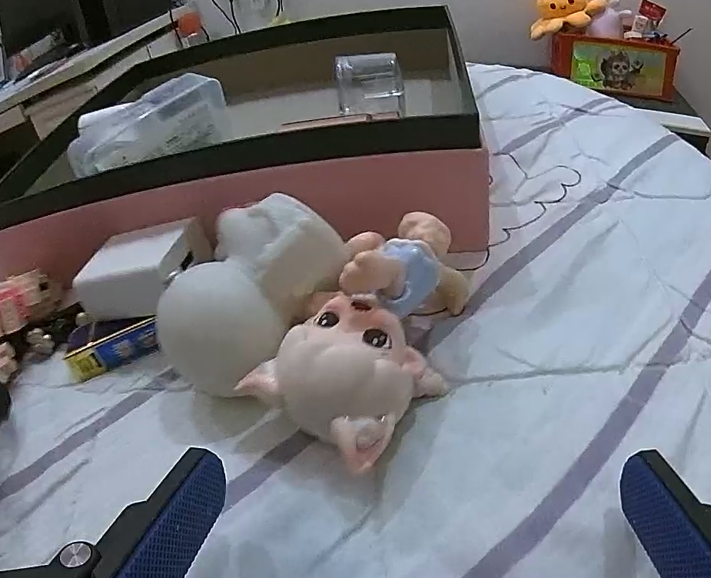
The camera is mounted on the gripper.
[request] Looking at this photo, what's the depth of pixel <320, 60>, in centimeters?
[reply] 35.4 centimeters
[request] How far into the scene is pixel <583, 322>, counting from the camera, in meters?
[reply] 0.149 meters
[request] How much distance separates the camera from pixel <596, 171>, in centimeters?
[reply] 21.5 centimeters
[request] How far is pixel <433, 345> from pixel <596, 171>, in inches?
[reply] 5.5 inches
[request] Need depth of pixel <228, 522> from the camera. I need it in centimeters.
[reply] 12.2 centimeters
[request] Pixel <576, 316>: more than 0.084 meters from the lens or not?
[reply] yes
